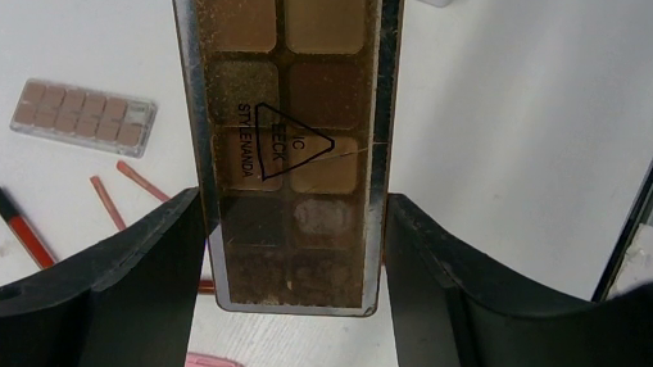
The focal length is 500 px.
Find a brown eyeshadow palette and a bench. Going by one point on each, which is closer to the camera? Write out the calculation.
Brown eyeshadow palette: pixel (281, 46), depth ≈ 11.6 cm
Bench: pixel (524, 123), depth ≈ 41.2 cm
Compare the depths: 11.6 < 41.2
Closer to the camera: brown eyeshadow palette
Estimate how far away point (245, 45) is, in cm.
11.6
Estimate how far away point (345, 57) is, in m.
0.116
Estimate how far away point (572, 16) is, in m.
0.432
